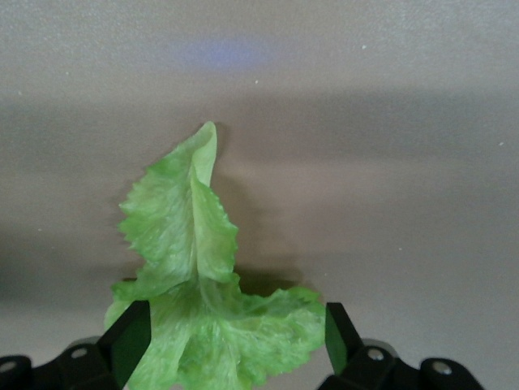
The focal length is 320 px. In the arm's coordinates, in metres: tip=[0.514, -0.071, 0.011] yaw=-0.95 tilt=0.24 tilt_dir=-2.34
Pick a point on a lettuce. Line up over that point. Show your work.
Lettuce: at (222, 337)
Going straight down, the gripper lands at: (240, 310)
Error right in the image ≈ -0.011 m
Error up in the image ≈ -0.022 m
Image right, in the arm's axes = (cos(yaw), sin(yaw)) = (cos(-0.95), sin(-0.95)) = (0.582, -0.813)
Image up, in the arm's axes = (-sin(yaw), cos(yaw)) = (0.813, 0.582)
Move = error right × image right + error up × image up = -0.011 × (0.582, -0.813) + (-0.022) × (0.813, 0.582) = (-0.024, -0.004) m
Goal = tip + move = (0.514, -0.071) + (-0.024, -0.004) = (0.490, -0.075) m
Distance to move = √((-0.024)² + (-0.004)²) = 0.024 m
Already lined up (within 0.02 m)? 0.024 ≥ 0.02, so no
